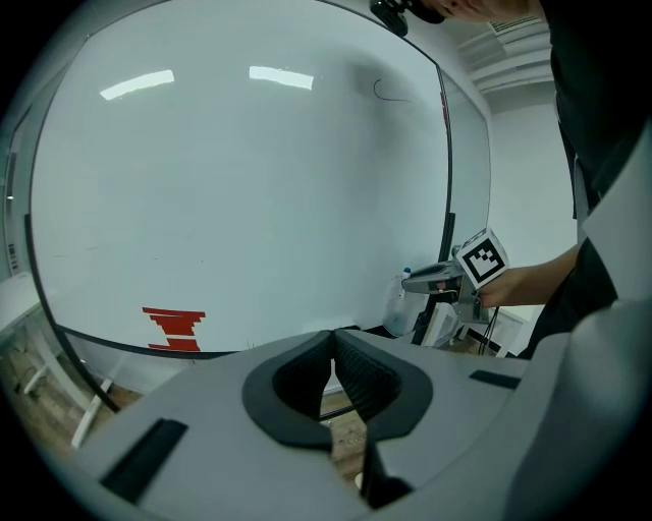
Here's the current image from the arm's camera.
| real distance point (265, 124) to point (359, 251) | 10.6 in |
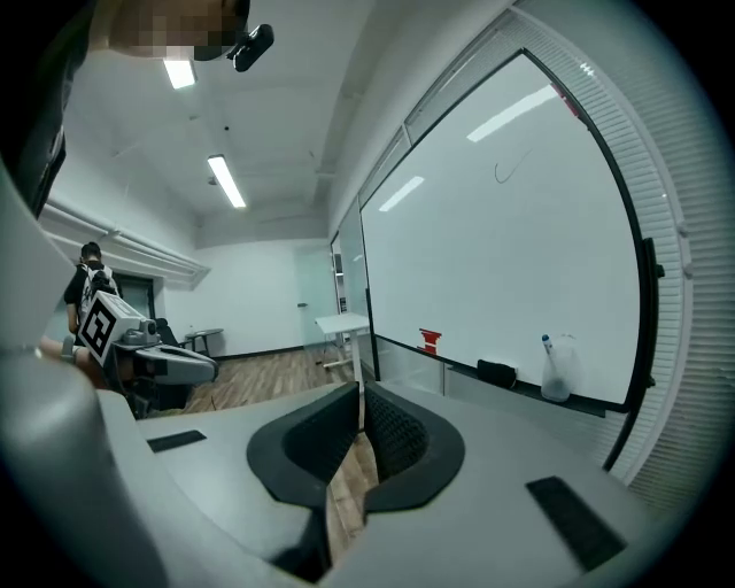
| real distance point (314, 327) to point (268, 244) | 84.9 in |
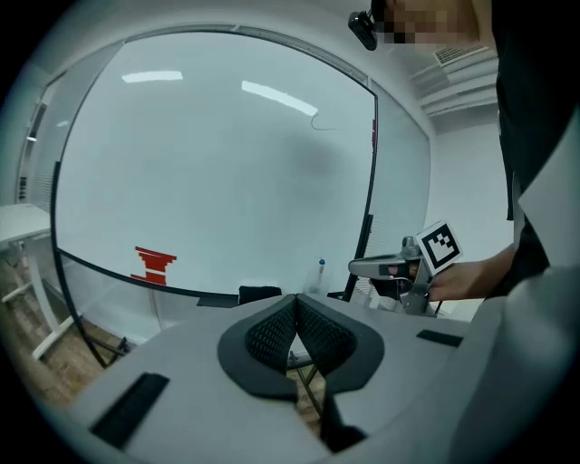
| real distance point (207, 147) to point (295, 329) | 15.8 in |
